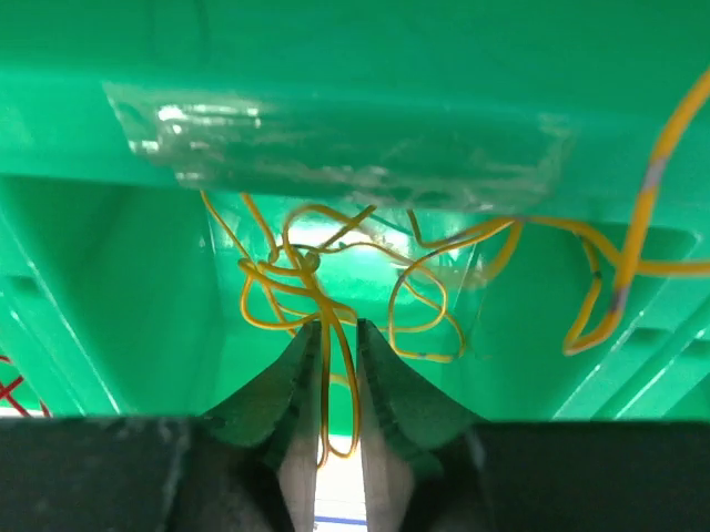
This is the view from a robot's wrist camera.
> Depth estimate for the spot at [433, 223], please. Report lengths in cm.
Around 17.6 cm
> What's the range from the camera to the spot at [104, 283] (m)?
Around 0.105 m
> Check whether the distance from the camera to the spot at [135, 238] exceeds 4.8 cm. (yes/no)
Yes
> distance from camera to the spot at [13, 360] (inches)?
Around 4.1 in
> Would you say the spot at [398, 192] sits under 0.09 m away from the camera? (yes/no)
Yes
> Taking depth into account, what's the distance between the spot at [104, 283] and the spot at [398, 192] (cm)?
Around 7.5 cm
